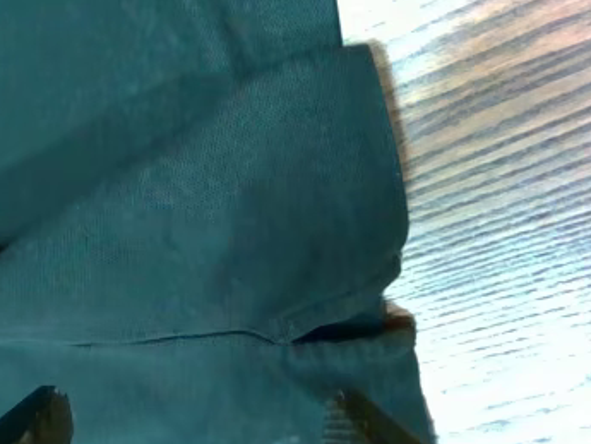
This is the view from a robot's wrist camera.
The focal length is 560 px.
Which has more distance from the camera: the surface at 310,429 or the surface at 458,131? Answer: The surface at 310,429.
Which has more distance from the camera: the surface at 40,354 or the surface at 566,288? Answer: The surface at 40,354.
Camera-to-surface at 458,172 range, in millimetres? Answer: 170 mm.
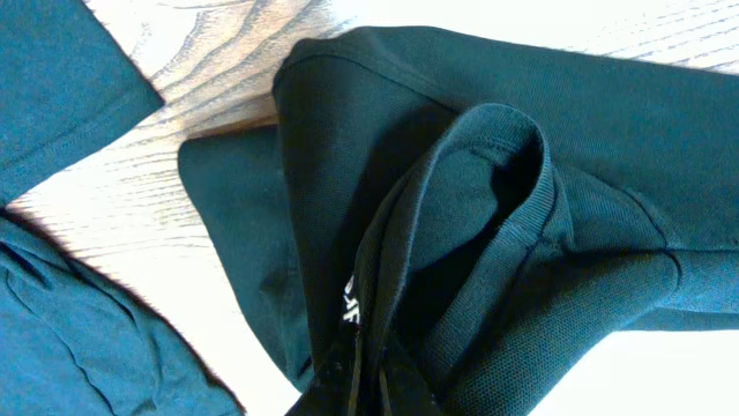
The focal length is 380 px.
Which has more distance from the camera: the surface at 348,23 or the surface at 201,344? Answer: The surface at 201,344.
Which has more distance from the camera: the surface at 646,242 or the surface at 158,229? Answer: The surface at 158,229.
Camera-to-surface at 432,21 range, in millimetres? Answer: 196 mm.
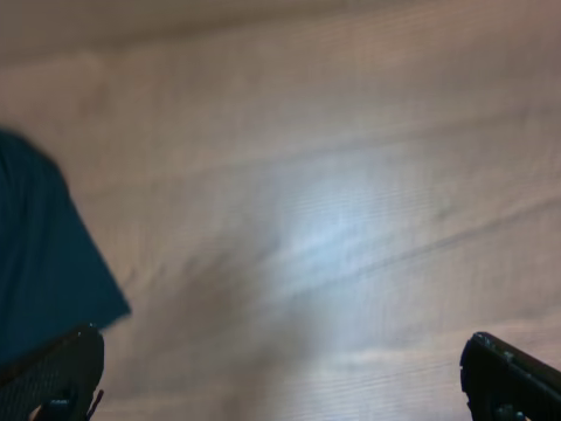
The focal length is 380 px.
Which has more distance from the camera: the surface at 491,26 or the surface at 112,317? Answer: The surface at 491,26.
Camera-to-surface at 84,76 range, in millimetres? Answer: 419 mm.
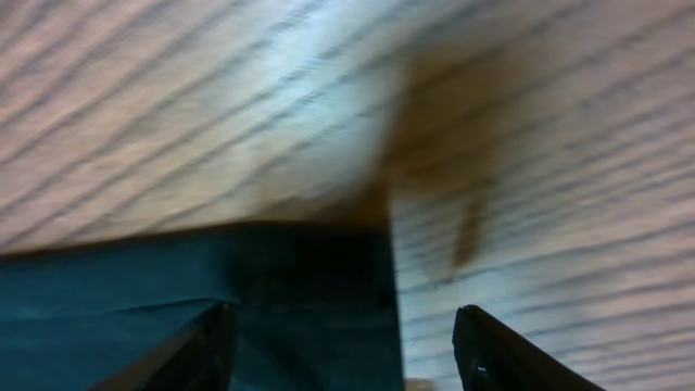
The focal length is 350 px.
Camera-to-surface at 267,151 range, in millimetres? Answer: 101 mm.
